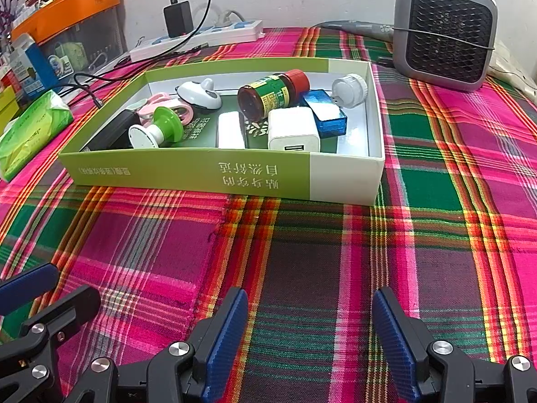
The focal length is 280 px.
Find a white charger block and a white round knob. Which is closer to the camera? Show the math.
White charger block: pixel (292, 132), depth ≈ 17.0 cm
White round knob: pixel (349, 88), depth ≈ 21.3 cm
Depths: 17.0 < 21.3
Closer: white charger block
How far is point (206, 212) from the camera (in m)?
0.16
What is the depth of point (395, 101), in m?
0.24
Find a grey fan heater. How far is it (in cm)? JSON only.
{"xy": [445, 38], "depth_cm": 22.4}
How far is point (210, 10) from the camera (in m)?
0.44
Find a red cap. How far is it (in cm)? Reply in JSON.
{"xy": [298, 82], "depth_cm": 20.9}
